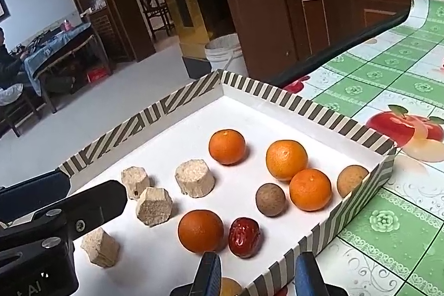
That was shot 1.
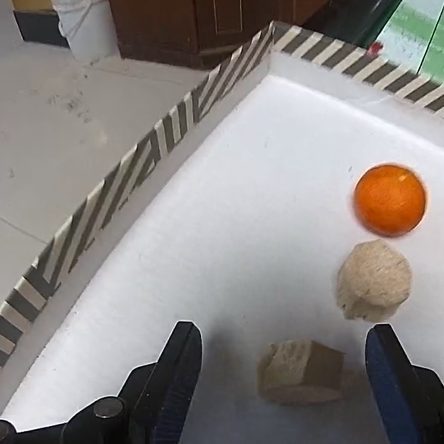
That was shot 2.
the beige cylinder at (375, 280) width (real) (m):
0.027
